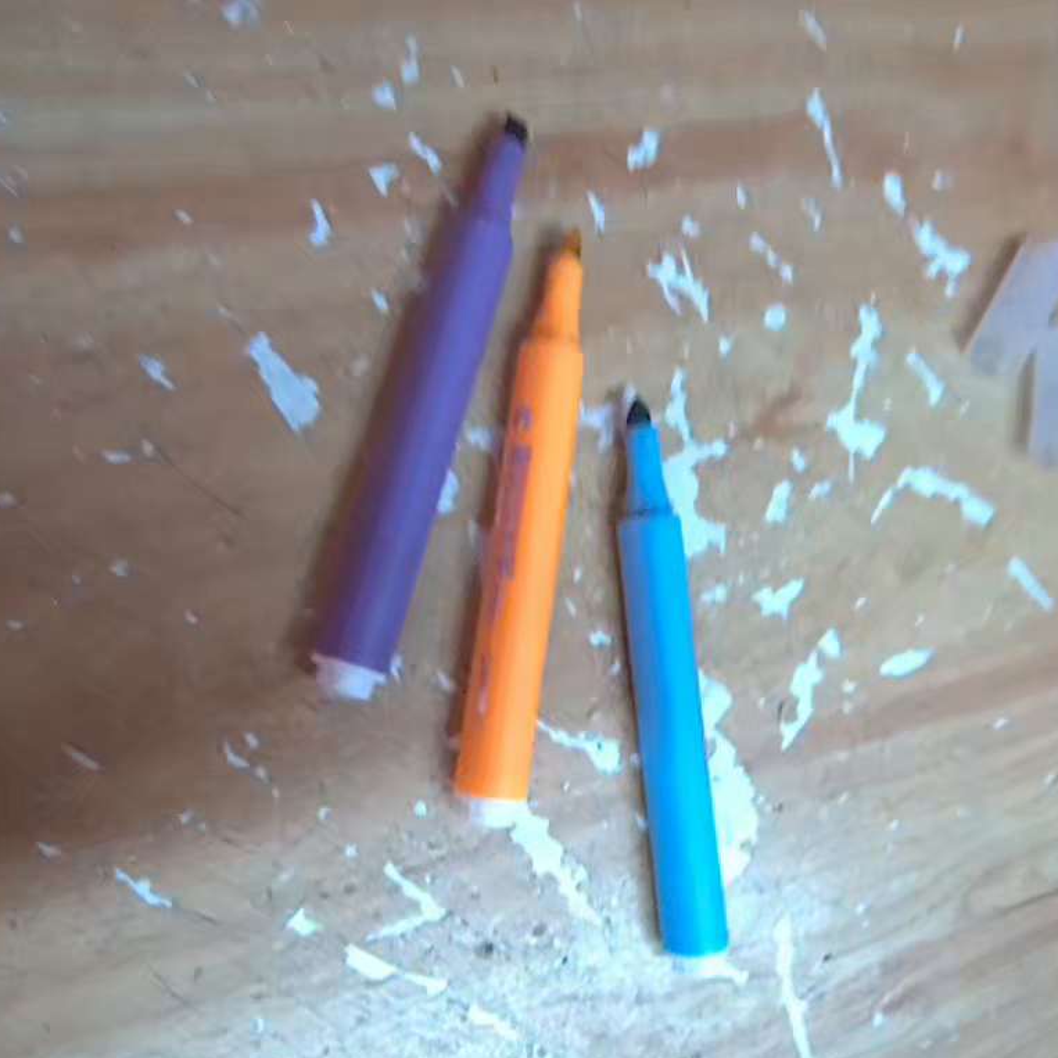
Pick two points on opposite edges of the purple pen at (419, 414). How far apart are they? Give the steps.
Physical size ≈ 12.4 cm
Endpoints: (336, 698), (508, 115)
Apparent size = sqrt((508 - 336)^2 + (698 - 115)^2) = 608 px
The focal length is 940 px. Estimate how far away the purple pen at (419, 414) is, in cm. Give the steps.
Depth = focal length * physical size / apparent size = 940 * 12.4 / 608 = 19.2 cm
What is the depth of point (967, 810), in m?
0.251
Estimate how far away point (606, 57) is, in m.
0.225
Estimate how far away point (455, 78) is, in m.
0.212
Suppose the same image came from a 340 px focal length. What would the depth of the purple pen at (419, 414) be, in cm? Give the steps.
Depth = focal length * physical size / apparent size = 340 * 12.4 / 608 = 6.9 cm
